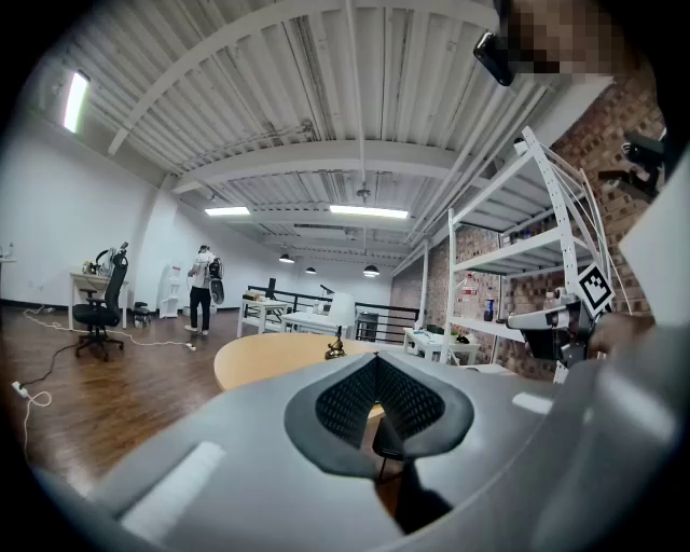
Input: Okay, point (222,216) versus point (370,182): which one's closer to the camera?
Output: point (370,182)
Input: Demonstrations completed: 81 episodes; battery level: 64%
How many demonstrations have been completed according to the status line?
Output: 81 episodes
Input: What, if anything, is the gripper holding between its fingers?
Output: The gripper does not appear to be holding anything.
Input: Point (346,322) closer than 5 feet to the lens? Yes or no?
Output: yes
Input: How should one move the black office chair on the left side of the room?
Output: Roll it gently, avoiding the cords
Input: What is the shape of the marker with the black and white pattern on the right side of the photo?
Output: The marker is square.
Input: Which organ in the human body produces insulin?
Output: The pancreas
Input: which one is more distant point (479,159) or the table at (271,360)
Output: point (479,159)
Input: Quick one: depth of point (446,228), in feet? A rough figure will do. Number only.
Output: 9
